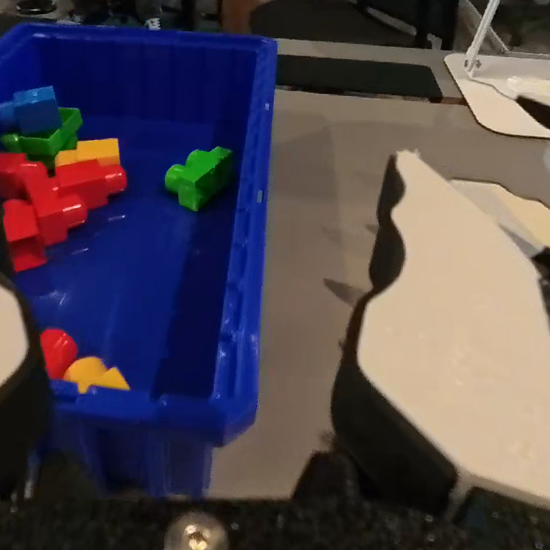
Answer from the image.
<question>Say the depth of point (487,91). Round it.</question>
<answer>67cm</answer>
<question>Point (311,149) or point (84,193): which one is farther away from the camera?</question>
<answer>point (311,149)</answer>
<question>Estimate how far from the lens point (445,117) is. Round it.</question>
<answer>62cm</answer>
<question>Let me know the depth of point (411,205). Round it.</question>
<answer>11cm</answer>
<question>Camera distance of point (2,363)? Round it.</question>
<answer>7cm</answer>
